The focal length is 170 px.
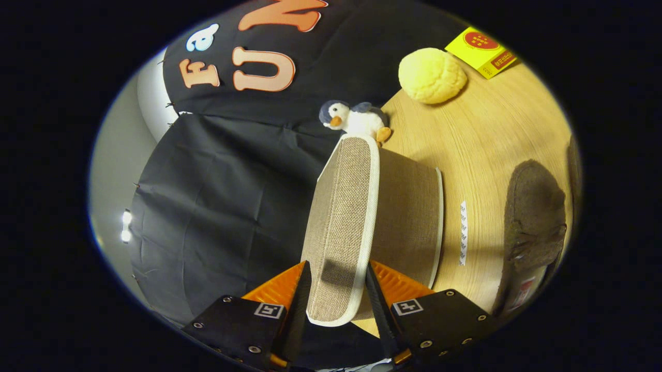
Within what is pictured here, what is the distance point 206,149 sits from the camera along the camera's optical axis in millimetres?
773

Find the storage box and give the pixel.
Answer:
[408, 212]

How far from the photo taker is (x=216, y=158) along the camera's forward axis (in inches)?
30.88

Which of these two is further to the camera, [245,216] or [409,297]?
[245,216]

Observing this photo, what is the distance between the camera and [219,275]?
24.75 inches

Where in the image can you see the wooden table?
[486, 150]

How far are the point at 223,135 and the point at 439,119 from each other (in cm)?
107.5

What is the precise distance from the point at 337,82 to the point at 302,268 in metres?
0.722

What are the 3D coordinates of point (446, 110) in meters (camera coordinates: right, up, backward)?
(0.225, 0.194, -0.254)

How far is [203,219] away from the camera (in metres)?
0.689

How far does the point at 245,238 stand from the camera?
742 mm

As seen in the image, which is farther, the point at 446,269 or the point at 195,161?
the point at 195,161

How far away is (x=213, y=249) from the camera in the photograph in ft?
2.178

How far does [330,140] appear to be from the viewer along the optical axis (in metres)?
0.936

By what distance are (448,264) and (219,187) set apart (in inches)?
39.06

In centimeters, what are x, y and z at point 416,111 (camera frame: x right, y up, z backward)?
(20.1, 23.6, -34.9)

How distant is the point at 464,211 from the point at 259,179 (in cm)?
87.6

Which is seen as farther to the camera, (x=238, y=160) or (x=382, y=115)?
(x=238, y=160)

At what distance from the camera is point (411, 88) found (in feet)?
0.805
